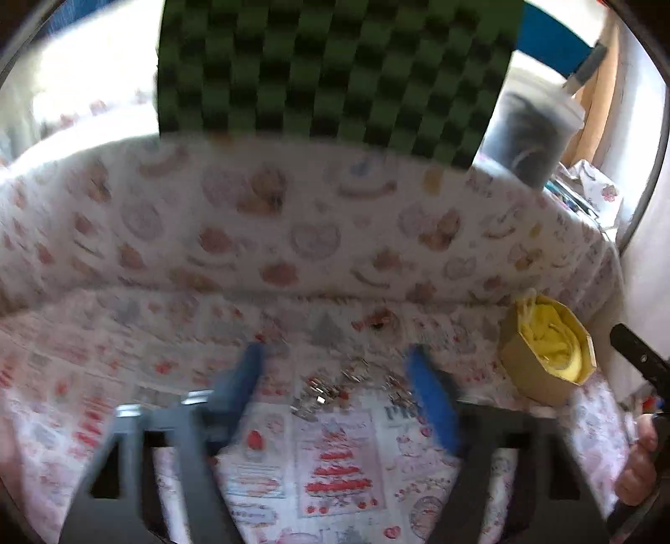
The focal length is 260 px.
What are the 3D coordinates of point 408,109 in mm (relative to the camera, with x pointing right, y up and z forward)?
(36, 81, 99)

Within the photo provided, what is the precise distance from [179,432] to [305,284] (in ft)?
0.54

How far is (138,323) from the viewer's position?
164mm

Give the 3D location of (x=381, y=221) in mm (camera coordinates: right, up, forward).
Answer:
(33, 41, 173)

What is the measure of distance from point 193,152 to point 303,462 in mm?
195

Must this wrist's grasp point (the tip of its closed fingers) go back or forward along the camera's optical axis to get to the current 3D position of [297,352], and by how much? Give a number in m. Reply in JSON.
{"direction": "forward", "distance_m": 0.052}

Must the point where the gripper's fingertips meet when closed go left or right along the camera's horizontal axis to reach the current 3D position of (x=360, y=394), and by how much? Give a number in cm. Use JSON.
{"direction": "right", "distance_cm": 1.9}

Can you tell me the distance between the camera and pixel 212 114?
0.300 ft

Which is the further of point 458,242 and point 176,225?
point 458,242

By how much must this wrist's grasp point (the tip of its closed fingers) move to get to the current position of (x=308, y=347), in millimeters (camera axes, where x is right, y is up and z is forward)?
(-18, -16, 57)

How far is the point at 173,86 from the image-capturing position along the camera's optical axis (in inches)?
2.96

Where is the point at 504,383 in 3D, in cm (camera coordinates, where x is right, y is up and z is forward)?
(16.1, -9.7, 18.7)

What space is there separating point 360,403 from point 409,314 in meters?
0.10

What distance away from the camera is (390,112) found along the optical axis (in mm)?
100

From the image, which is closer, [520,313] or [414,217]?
[414,217]

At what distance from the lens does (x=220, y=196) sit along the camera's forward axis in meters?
0.14

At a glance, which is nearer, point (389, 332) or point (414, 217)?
point (414, 217)

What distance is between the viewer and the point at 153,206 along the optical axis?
0.14m

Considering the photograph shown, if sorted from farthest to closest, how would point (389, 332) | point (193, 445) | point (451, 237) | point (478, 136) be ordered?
point (389, 332)
point (451, 237)
point (478, 136)
point (193, 445)

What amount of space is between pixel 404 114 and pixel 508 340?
21.9 centimetres

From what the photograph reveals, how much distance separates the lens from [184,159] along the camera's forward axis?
0.401 ft

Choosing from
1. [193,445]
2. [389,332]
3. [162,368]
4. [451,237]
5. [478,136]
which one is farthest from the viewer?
[389,332]

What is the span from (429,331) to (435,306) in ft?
0.11

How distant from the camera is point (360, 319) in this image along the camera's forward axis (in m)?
0.22

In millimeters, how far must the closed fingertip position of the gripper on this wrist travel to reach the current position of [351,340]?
73

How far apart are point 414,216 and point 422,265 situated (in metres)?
0.05

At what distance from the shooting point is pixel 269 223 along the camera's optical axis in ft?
0.54
